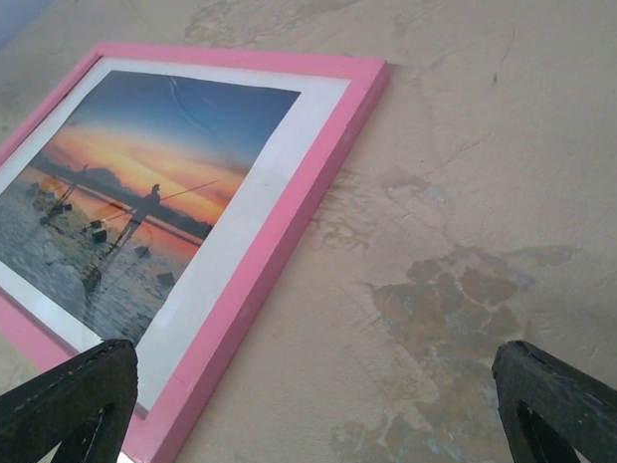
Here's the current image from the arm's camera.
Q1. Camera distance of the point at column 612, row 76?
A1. 26.2 centimeters

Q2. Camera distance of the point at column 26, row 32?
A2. 72.2 centimeters

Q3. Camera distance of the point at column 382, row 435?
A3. 20.4 centimeters

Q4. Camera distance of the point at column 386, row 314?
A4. 23.4 centimeters

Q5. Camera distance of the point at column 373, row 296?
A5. 24.3 centimeters

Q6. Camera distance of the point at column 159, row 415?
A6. 23.3 centimeters

